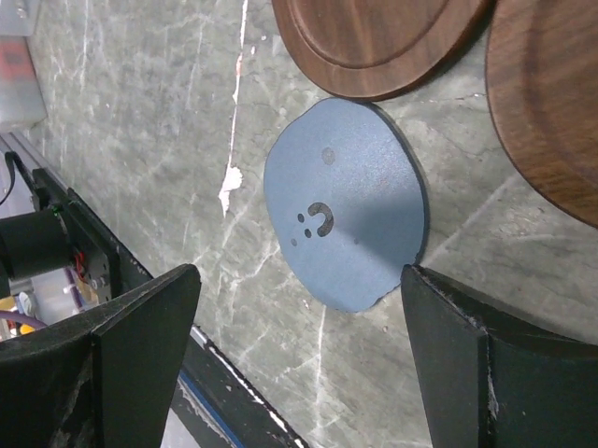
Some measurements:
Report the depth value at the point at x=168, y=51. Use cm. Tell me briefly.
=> The point at x=168, y=51 is at a depth of 23.0 centimeters.
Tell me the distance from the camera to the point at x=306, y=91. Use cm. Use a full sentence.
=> The camera's distance to the point at x=306, y=91 comes out to 16.5 centimeters.
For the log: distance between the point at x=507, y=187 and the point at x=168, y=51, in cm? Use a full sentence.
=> The direct distance between the point at x=507, y=187 and the point at x=168, y=51 works out to 19.5 centimeters.
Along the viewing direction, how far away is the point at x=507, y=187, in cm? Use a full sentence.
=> The point at x=507, y=187 lies at roughly 11.9 centimeters from the camera.
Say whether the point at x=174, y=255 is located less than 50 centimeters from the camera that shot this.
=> Yep
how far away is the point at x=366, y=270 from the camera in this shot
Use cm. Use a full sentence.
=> The z-distance from the camera to the point at x=366, y=270 is 16.6 centimeters.
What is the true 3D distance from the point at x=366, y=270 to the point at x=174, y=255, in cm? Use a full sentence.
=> The point at x=366, y=270 and the point at x=174, y=255 are 17.2 centimeters apart.
